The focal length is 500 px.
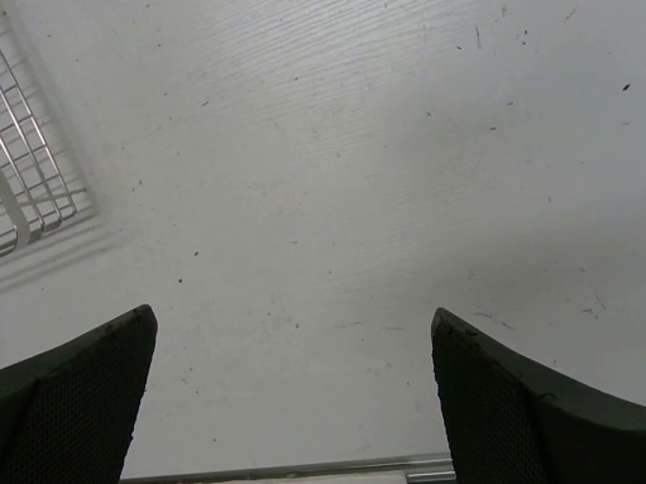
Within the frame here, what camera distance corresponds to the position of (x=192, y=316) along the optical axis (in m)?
0.52

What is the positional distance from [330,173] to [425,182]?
0.271 ft

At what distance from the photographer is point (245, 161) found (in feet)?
1.50

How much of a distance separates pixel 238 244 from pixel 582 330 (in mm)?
321

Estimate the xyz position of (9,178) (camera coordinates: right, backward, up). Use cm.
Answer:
(-33.6, -52.2, 6.8)

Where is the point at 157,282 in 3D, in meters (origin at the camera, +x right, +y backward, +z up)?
(-0.175, -0.517, -0.043)

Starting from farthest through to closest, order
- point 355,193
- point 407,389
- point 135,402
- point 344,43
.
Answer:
point 407,389, point 355,193, point 344,43, point 135,402

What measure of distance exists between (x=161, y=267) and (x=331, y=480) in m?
0.30

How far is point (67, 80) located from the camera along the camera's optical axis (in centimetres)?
47.7

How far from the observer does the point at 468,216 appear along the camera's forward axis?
0.42 meters

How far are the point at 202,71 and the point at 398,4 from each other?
176 millimetres

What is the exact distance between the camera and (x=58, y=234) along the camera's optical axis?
1.737 feet

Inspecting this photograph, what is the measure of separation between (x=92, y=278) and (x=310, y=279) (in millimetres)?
248

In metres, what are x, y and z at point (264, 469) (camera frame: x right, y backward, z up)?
(-0.067, -0.555, -0.262)

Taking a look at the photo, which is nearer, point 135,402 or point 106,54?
point 135,402

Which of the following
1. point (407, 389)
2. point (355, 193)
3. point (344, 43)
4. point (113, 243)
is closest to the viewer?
point (344, 43)

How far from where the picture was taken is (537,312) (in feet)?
1.42

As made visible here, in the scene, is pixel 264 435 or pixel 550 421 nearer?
pixel 550 421

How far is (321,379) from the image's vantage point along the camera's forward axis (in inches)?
19.82

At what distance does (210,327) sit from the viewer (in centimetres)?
51.7

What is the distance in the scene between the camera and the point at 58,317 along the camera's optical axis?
1.845 feet

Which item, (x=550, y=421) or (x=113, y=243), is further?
(x=113, y=243)

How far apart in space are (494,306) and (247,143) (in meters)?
0.27
